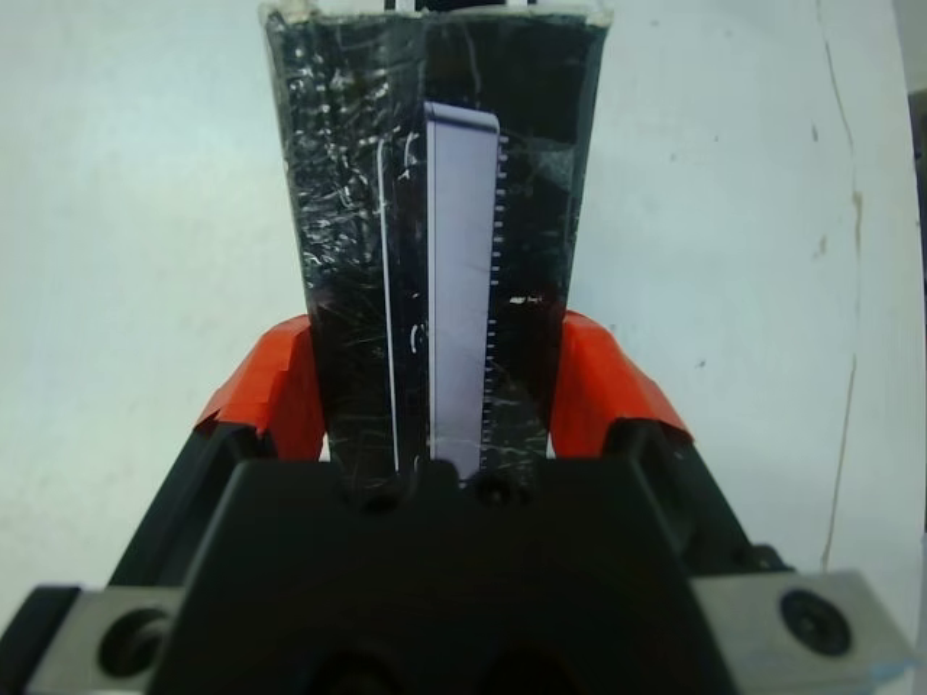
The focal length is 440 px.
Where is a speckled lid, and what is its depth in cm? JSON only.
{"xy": [436, 219], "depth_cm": 9.3}
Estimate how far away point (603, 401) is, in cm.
8.7
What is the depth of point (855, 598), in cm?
4.8
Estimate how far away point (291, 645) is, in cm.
4.2
